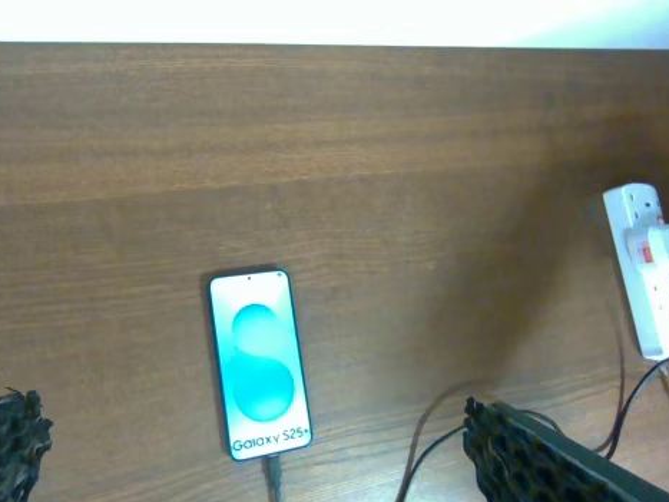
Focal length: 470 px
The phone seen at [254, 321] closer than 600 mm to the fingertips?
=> Yes.
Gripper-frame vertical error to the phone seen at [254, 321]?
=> 160 mm down.
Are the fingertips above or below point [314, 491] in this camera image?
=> Above.
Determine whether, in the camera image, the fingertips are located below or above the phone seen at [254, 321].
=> Below.
